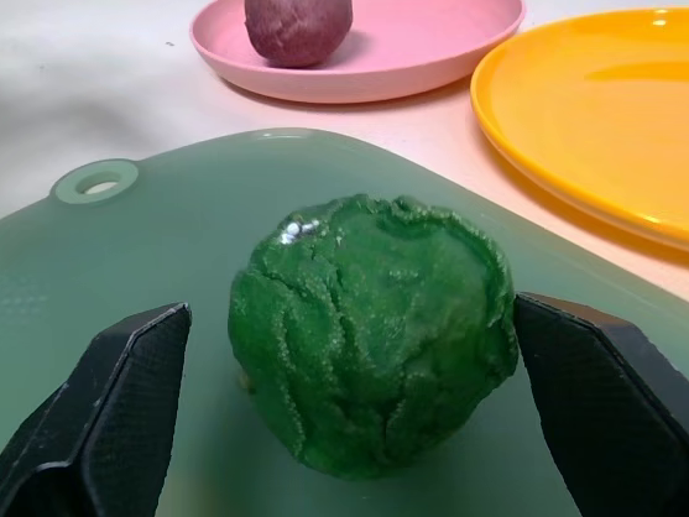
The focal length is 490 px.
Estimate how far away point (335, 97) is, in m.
0.238
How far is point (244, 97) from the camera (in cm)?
26.4
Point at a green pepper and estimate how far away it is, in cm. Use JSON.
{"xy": [370, 329], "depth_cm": 8.4}
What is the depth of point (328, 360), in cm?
8.4
